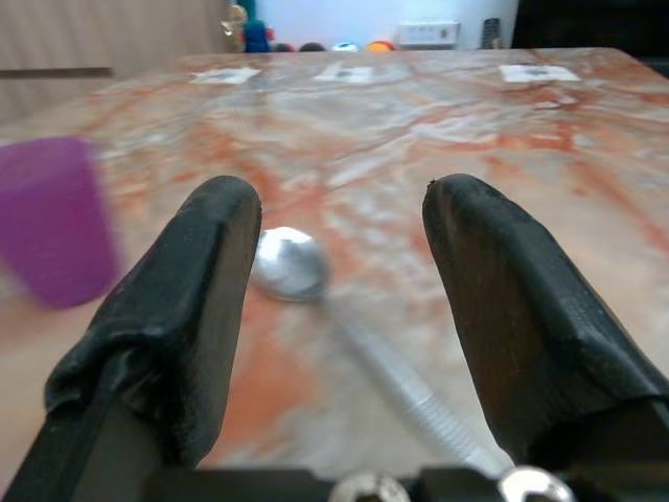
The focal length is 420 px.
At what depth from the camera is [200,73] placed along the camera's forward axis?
31.01 inches

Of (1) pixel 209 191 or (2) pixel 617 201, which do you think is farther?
(2) pixel 617 201

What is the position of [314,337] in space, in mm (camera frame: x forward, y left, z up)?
(211, 8, -47)

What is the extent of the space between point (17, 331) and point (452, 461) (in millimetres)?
232

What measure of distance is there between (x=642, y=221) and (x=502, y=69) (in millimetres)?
488

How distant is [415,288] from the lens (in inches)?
9.34

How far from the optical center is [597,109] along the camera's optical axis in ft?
1.599

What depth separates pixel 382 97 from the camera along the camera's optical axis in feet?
1.891

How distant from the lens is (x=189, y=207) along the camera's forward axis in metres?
0.076

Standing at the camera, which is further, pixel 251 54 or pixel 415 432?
pixel 251 54

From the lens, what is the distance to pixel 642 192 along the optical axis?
316 millimetres

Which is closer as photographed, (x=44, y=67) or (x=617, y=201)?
(x=617, y=201)

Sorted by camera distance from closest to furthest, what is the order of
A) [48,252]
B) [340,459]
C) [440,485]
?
[440,485] < [340,459] < [48,252]

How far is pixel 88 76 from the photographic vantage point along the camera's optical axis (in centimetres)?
95.6

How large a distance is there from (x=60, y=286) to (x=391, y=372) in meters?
0.185

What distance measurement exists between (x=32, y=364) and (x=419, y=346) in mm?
192

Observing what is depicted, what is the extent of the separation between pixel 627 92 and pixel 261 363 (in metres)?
0.605

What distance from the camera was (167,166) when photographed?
1.357ft

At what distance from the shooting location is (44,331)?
22.6 cm

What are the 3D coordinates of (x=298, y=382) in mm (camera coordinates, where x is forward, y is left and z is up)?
(188, 14, -63)

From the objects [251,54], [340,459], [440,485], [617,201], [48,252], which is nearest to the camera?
[440,485]

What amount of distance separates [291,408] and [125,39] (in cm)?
104.3

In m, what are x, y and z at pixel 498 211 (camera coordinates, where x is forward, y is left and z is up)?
(0.073, -0.030, 0.006)
